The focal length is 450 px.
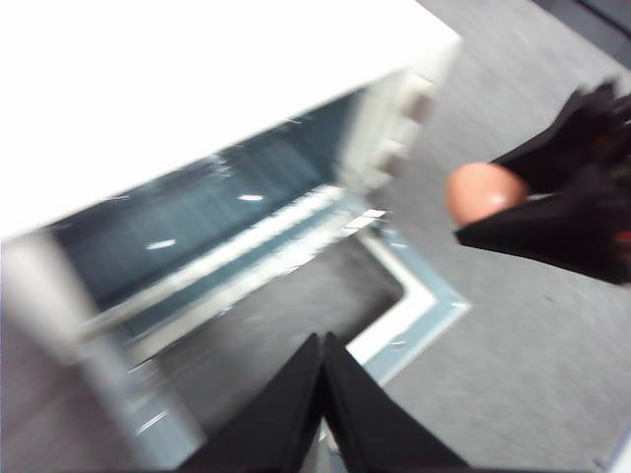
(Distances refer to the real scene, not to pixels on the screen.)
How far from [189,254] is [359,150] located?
0.605ft

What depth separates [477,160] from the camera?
0.59m

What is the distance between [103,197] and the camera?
9.10 inches

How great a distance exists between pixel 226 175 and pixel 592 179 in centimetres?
35.6

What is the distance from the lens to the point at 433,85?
0.39 metres

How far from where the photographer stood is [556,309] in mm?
488

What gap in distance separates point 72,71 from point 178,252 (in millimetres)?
192

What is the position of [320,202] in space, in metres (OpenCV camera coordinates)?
(-0.002, -0.035, 0.453)

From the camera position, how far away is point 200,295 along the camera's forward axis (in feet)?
1.29

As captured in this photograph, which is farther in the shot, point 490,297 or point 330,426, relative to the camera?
point 490,297

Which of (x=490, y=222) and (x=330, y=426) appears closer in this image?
(x=330, y=426)

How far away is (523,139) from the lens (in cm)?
63.2

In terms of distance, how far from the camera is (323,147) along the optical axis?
448 millimetres

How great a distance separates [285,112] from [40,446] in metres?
0.30

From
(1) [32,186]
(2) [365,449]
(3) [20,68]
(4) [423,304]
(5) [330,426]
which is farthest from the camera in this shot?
(4) [423,304]

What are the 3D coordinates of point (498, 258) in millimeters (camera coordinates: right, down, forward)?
(200, 25, 513)

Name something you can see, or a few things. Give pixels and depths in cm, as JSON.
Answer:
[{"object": "egg", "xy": [486, 192], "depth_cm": 22.7}, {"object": "open door", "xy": [413, 316], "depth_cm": 40.8}]

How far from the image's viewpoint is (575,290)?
0.51 m
